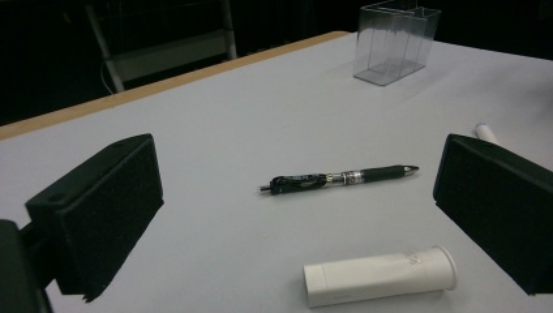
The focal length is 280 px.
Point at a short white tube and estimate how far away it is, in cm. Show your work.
Location: (378, 274)
Edges: (306, 286), (455, 266)
Size in the image = sqrt((455 - 306)^2 + (286 - 266)^2) = 150 px
True size ≈ 8.9 cm
Distance = focal length * true size / size in the image = 280 * 8.9 / 150 = 16.6 cm
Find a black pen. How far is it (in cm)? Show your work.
Location: (338, 178)
Edges: (259, 188), (417, 168)
Size in the image = sqrt((417 - 259)^2 + (188 - 168)^2) = 159 px
True size ≈ 14.8 cm
Distance = focal length * true size / size in the image = 280 * 14.8 / 159 = 26.1 cm
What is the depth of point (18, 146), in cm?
34.1
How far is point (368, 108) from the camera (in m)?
0.37
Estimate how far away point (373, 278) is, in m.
0.17
